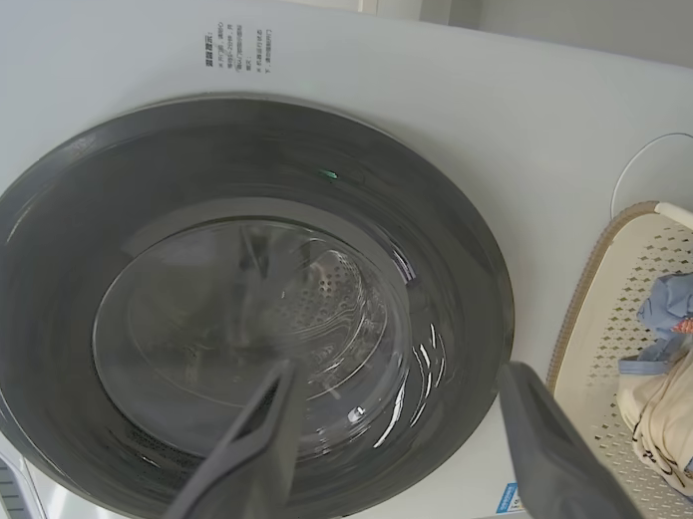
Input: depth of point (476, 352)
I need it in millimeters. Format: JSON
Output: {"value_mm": 457}
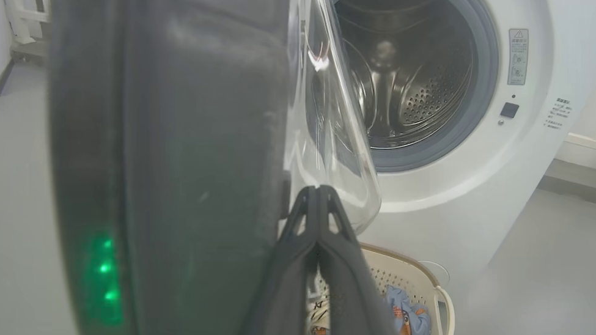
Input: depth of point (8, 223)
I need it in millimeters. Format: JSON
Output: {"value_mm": 719}
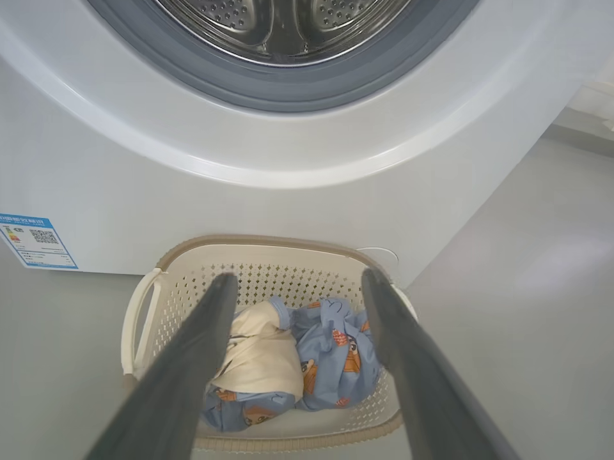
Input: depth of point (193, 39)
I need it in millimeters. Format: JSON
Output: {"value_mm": 246}
